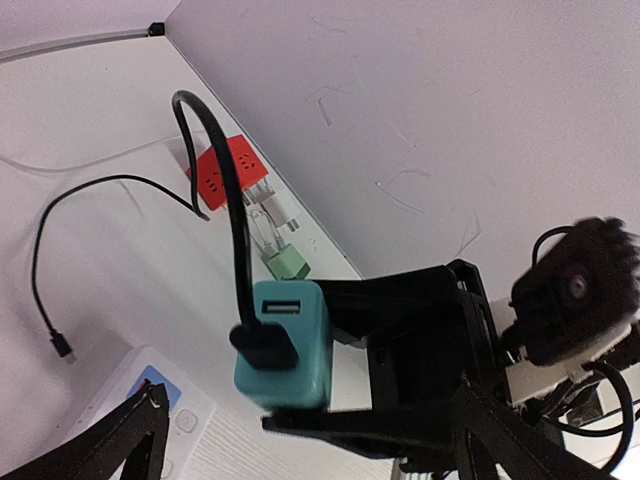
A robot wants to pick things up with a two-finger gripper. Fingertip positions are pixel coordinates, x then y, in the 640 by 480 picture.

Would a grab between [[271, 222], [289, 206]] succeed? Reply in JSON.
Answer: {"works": true}

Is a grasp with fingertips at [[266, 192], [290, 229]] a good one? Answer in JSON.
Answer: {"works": true}

